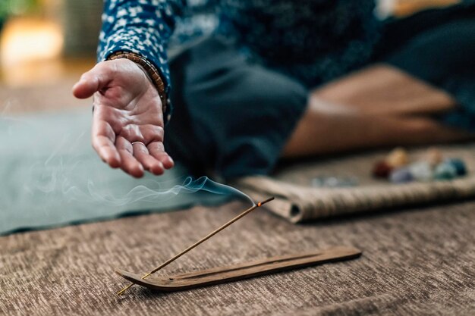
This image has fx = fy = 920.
Estimate how far the wooden incense holder @ (240, 269) lies from the incense stick @ (199, 242) in the physical scene. Use inches. Format: JSON
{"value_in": 3}
Estimate the distance that separates the point at (308, 243) and the beaded bracelet @ (148, 70). Use inches. Format: JSON
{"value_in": 10}
The point at (201, 216) is how far from the camera (inches)? Format: JSON
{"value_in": 42}
How long would a straight line from the point at (22, 215) to the point at (201, 216) be (inches)? Format: JSON
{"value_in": 8}
Farther one, the point at (417, 223) or the incense stick @ (199, 242)? Format: JSON
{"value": "point at (417, 223)"}
What depth does the camera see the beaded bracelet @ (148, 70) at (inches)? Format: JSON
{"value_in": 35}
